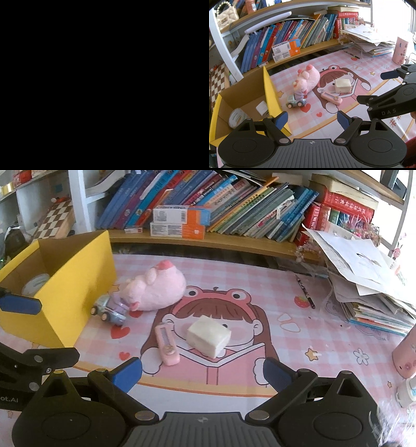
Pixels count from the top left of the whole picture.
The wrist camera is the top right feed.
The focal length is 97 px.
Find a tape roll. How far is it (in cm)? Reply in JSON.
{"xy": [237, 118], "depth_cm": 28.5}
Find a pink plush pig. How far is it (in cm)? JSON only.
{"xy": [307, 78], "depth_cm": 30.7}
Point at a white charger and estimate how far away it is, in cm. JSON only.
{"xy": [262, 108], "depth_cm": 28.6}
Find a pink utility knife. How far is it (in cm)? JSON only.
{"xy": [331, 99], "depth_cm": 29.4}
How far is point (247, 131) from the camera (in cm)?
6.2
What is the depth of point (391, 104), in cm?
8.6
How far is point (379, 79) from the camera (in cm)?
33.8
